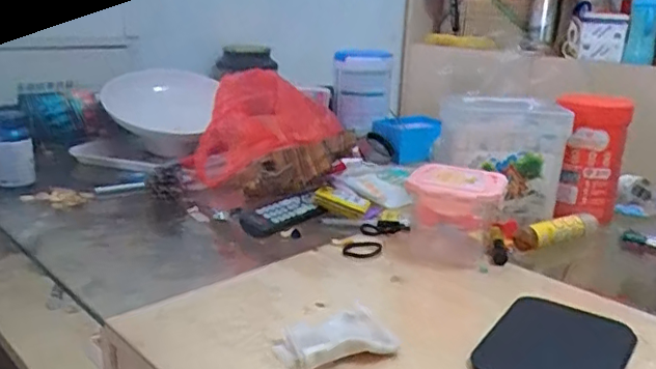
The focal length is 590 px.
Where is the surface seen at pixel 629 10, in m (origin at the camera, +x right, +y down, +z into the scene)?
(0.751, -0.433, 1.481)

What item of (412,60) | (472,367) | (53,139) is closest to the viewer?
(472,367)

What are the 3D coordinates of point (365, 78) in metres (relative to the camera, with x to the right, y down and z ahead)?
(0.079, -0.222, 1.241)

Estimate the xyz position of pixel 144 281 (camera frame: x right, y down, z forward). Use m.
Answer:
(-0.203, 0.108, 0.659)

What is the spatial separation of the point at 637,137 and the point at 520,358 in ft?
3.541

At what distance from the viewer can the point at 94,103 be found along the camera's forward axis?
44.93 inches

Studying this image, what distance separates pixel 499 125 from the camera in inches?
32.56

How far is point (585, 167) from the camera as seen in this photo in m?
0.848

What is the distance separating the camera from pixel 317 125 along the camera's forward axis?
1138 millimetres

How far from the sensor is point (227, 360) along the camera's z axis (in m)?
0.510

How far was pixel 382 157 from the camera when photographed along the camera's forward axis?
116.1cm

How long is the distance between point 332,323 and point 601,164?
50.1 cm

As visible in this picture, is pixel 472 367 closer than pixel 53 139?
Yes

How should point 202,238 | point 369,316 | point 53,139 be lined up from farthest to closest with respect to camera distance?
1. point 53,139
2. point 202,238
3. point 369,316

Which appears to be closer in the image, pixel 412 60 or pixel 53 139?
pixel 53 139

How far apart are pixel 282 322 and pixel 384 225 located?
0.966 ft

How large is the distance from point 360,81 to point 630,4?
75.6 cm

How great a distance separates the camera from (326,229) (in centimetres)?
82.0

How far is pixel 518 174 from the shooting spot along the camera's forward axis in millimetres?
809

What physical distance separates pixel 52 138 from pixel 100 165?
10.7 centimetres

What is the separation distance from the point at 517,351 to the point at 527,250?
25.9cm

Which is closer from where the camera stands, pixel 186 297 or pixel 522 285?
pixel 186 297

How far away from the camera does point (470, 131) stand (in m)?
0.832
